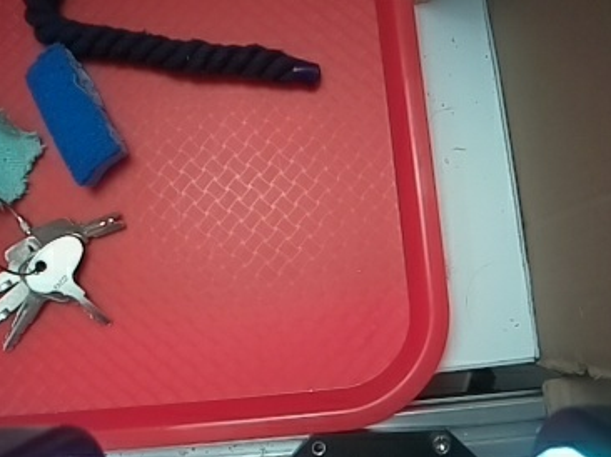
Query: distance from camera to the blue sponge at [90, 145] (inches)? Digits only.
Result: 11.0
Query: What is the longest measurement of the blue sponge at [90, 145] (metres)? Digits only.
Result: 0.072
